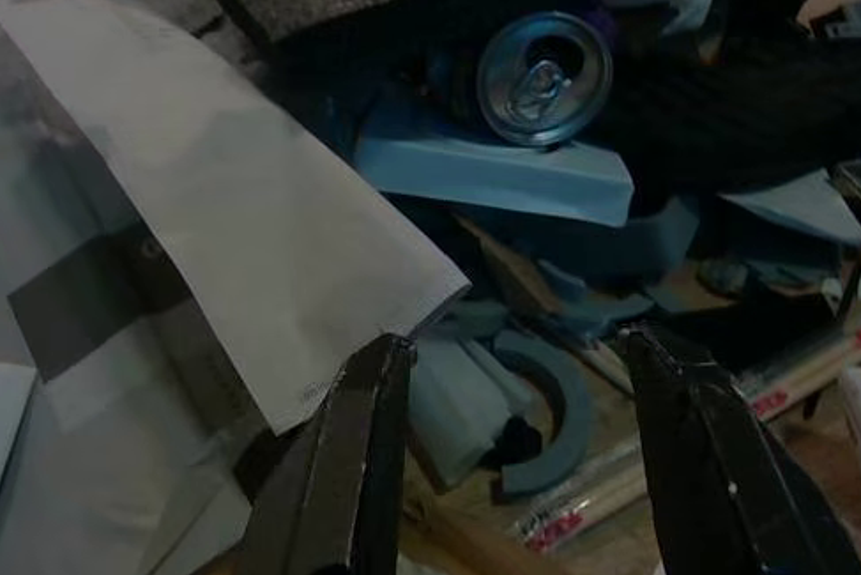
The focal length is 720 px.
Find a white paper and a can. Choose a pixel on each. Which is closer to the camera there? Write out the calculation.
White paper: pixel (297, 262), depth ≈ 18.6 cm
Can: pixel (545, 71), depth ≈ 26.8 cm
Depths: 18.6 < 26.8
Answer: white paper
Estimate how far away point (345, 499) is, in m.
0.074
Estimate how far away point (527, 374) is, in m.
0.272
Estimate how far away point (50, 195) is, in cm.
25.0
